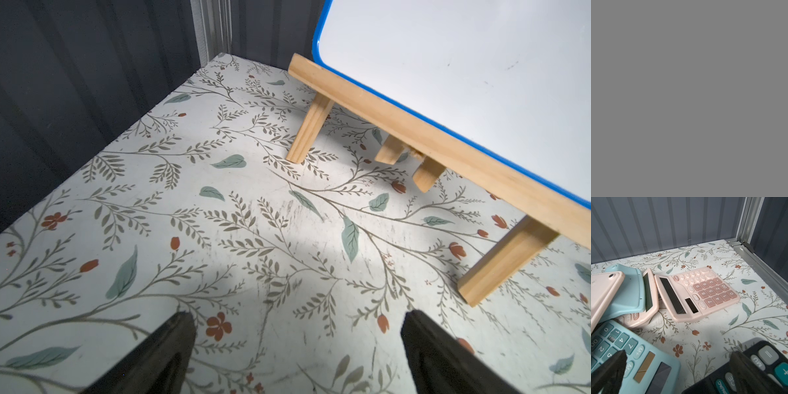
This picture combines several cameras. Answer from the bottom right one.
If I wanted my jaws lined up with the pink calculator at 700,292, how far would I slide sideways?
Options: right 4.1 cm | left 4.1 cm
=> right 4.1 cm
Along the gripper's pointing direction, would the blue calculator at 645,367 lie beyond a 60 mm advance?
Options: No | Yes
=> No
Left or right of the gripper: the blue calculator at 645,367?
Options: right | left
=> left
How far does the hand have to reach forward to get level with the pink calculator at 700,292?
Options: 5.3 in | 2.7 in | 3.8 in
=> 5.3 in
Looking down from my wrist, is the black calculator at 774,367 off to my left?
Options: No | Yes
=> No
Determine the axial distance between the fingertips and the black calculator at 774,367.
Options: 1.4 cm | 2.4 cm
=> 2.4 cm
